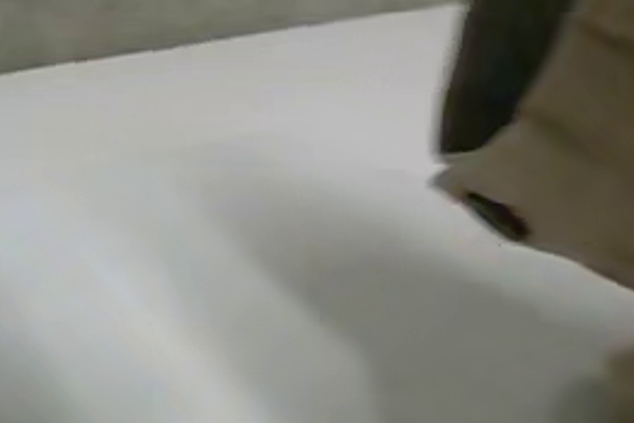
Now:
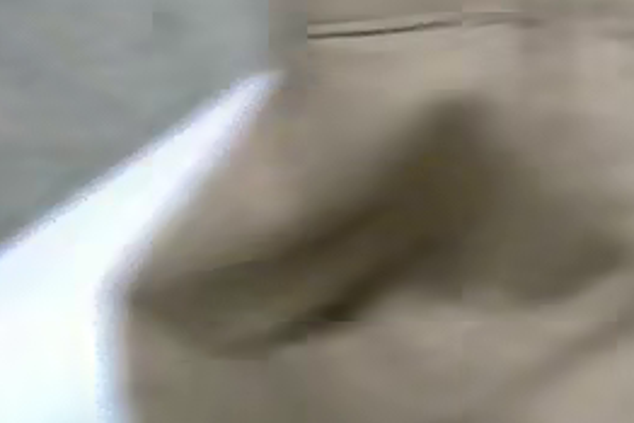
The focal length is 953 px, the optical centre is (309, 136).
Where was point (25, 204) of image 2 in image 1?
[60, 40]
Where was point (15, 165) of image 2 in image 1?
out of view
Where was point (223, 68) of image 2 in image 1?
[307, 1]
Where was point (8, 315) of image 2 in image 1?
[6, 127]
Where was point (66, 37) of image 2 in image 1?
out of view
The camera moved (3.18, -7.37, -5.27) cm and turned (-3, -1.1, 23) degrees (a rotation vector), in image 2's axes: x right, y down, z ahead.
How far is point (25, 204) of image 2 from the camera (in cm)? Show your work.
Match in image 1: (60, 40)
Lens distortion: small
Without the rotation = (60, 40) rotated by (3, 1.1, -23) degrees = (51, 93)
Parallax in y = 93 - 204 = -111 px
Pixels from centre = 93 - 136 = -43 px
Depth = (focal length · move down - pixels from centre · move ahead) / parallax = (953 · (-7.37) - (-43) · (-5.27)) / (-111) = (-7023.61 - 226.61) / (-111) = -7250.22 / (-111) = 65.3 cm
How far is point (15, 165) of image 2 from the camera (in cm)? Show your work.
Match in image 1: out of view, so can't triangulate
Depth ≈ 63.7 cm
